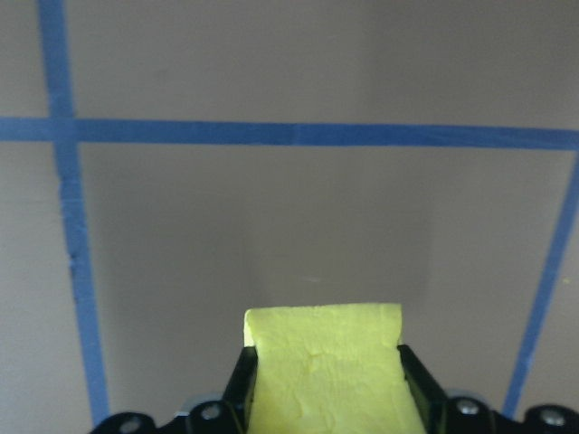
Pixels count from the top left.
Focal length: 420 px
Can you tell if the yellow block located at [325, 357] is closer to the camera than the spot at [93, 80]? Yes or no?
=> Yes.
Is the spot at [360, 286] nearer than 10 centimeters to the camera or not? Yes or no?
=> No.
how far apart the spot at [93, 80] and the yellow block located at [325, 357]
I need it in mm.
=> 140
